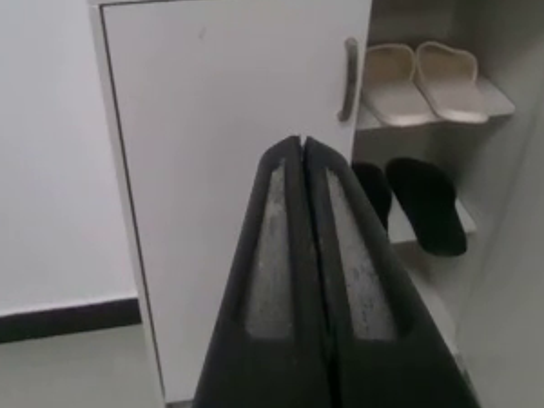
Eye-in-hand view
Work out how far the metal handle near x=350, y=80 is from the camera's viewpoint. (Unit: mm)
597 millimeters
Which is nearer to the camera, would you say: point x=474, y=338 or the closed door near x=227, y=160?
The closed door near x=227, y=160
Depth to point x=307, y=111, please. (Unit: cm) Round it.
62 centimeters
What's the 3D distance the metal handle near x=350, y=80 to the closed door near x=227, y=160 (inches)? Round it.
6 inches
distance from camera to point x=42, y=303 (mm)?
1114 millimeters
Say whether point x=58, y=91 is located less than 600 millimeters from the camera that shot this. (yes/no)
No
